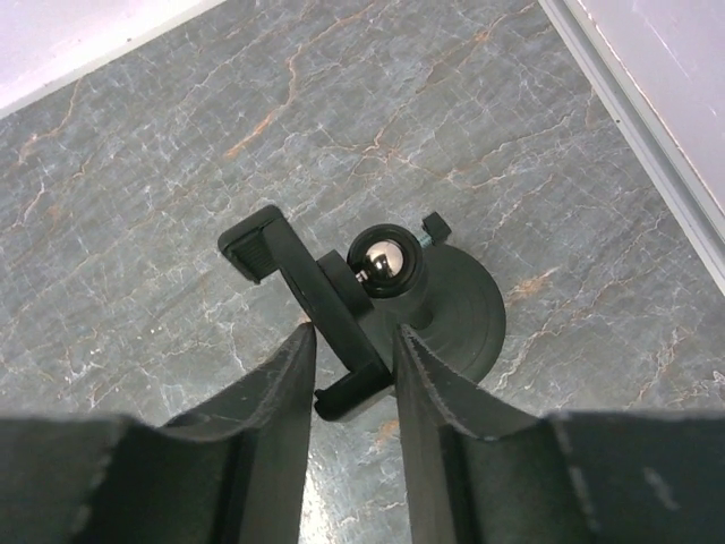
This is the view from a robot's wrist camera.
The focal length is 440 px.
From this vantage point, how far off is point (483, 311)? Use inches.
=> 11.7 in
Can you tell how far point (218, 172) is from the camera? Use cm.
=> 39.0 cm
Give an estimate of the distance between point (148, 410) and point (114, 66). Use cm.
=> 34.6 cm
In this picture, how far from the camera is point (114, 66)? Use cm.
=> 44.9 cm
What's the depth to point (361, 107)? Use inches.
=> 14.6 in
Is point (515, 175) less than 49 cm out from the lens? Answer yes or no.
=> Yes
